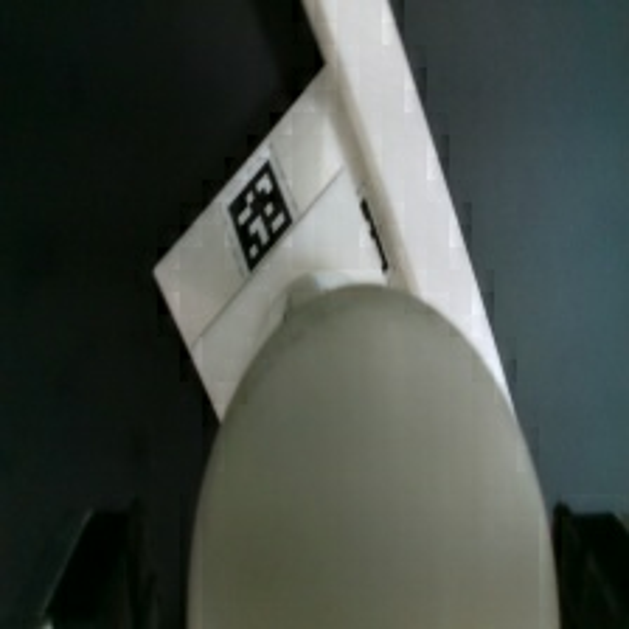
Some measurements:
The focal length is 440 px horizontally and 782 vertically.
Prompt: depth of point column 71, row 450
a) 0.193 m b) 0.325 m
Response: a)

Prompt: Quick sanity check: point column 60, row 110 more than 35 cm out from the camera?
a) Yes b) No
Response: b)

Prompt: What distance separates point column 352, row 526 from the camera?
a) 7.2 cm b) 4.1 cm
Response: a)

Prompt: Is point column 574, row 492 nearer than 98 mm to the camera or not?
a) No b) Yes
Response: a)

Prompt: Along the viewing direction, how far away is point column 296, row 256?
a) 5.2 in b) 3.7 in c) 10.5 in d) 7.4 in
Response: a)

